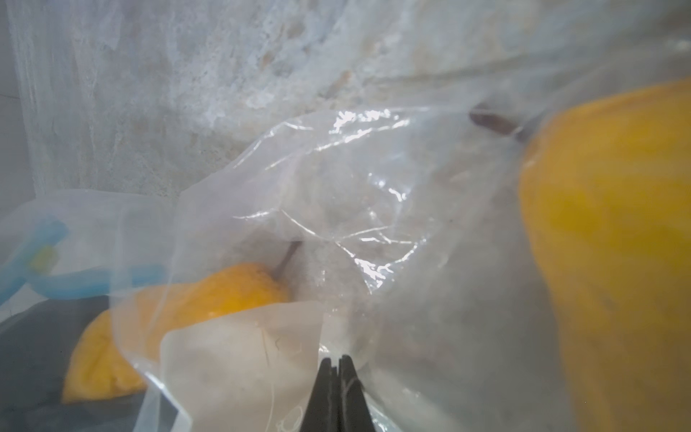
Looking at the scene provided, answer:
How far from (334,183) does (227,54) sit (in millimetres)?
85

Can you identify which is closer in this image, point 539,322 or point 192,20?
point 539,322

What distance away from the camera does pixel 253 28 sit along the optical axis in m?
0.109

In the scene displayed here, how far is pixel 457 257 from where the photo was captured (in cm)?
7.9

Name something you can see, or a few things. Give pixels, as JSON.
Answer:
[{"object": "pear", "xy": [179, 310]}]

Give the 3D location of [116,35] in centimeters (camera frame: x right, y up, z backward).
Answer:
(-15.5, 12.9, -17.2)

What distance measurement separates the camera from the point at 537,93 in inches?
2.50

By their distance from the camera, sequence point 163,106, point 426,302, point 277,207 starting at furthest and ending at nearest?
point 163,106, point 277,207, point 426,302

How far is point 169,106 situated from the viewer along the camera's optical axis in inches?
5.98

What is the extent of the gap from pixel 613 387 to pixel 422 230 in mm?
59

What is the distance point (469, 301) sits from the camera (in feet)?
0.260

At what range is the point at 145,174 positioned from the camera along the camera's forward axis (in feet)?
0.595

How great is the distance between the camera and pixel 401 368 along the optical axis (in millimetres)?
96

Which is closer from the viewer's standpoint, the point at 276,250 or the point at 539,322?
the point at 539,322

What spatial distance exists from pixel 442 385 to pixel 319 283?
0.194 feet

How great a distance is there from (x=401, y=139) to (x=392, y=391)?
0.302 feet

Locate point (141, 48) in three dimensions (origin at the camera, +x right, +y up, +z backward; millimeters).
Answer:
(-126, 111, -158)

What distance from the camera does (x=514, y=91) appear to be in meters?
0.066
